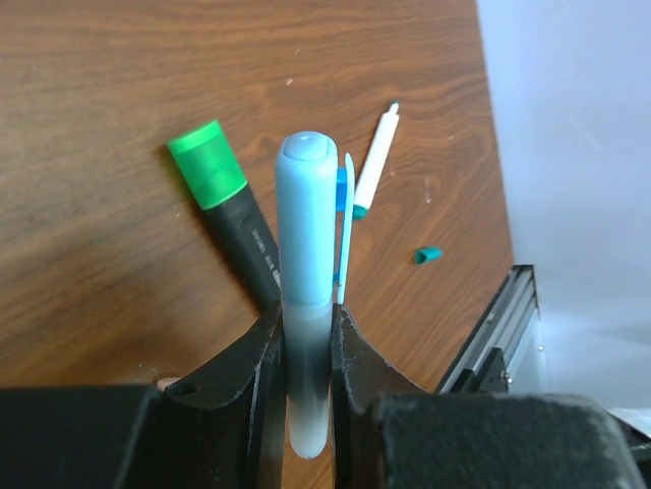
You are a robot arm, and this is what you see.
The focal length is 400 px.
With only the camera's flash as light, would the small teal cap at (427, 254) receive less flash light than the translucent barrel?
Yes.
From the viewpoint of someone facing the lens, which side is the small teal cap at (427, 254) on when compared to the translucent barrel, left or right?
Left.
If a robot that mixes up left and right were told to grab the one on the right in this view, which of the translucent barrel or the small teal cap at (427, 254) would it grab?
The translucent barrel.
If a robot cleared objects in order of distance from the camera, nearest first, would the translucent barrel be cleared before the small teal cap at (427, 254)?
Yes.
